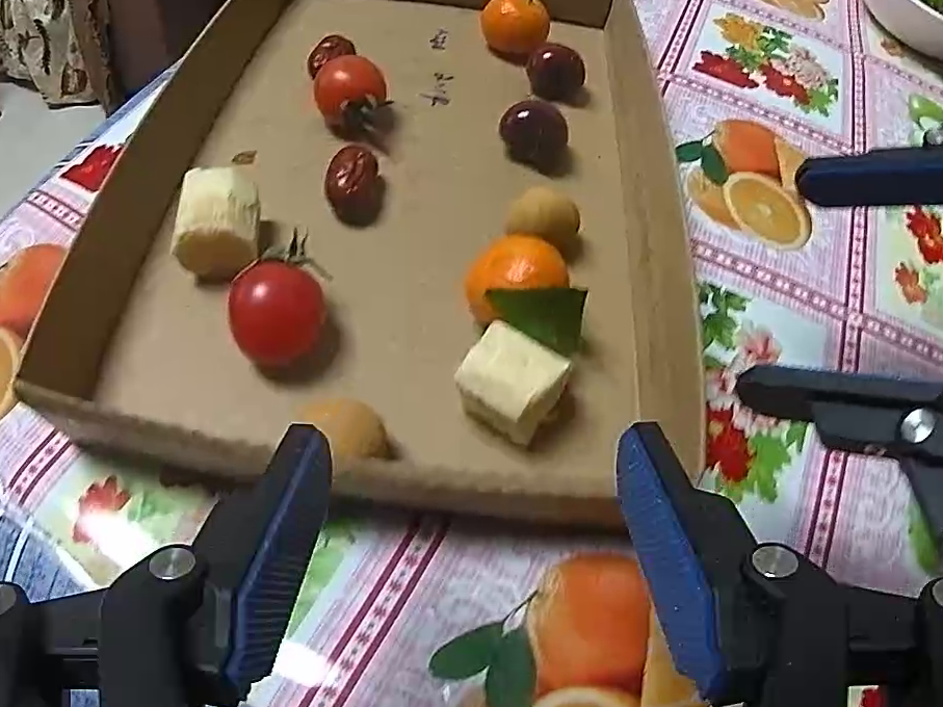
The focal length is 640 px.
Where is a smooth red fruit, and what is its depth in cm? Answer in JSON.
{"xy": [276, 305], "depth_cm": 19.0}
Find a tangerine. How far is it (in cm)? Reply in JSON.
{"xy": [513, 262], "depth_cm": 20.2}
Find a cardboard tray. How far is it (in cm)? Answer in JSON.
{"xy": [137, 366], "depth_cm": 20.2}
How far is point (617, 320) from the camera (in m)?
0.23
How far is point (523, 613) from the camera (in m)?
0.16
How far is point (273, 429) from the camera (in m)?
0.19
